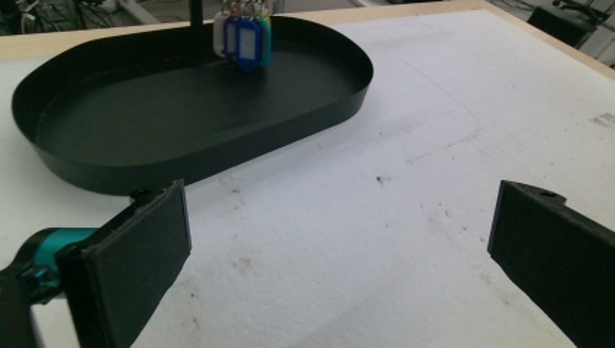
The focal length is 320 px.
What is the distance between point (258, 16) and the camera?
0.288 m

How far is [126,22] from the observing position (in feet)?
4.971

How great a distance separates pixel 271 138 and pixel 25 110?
170 mm

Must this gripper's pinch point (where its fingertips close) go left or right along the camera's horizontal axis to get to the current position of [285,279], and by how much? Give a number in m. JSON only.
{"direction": "left", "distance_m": 0.023}

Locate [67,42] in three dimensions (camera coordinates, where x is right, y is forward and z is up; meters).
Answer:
(-0.256, 0.333, 0.140)

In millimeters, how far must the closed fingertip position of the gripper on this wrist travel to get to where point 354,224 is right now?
118

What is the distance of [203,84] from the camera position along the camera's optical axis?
29.7cm

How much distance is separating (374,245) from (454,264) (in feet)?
0.189

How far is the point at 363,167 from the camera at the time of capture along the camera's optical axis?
265 millimetres

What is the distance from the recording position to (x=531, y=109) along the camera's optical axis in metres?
0.382

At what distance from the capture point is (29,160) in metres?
0.213

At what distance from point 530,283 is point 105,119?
282 millimetres

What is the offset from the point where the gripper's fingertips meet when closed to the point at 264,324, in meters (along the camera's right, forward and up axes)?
(-0.033, 0.059, -0.075)

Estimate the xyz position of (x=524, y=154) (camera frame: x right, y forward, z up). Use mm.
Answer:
(221, 319, 20)

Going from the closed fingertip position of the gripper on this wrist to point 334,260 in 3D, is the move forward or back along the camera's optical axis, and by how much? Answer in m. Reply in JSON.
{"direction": "forward", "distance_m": 0.091}

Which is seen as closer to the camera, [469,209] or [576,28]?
[469,209]

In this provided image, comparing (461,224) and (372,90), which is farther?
(372,90)

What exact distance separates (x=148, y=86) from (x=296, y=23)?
6.94 inches

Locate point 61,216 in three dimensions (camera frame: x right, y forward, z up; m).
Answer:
(-0.151, 0.192, -0.026)

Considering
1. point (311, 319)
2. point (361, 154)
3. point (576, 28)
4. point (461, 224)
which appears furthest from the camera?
point (576, 28)

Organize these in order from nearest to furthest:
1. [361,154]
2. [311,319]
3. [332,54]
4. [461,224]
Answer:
1. [311,319]
2. [461,224]
3. [361,154]
4. [332,54]

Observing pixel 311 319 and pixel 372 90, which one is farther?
pixel 372 90

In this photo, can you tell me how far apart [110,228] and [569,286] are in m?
0.098

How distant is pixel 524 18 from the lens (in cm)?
270.8

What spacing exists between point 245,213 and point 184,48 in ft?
0.640

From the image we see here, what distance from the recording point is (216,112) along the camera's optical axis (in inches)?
10.86

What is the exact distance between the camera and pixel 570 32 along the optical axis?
1.686 metres
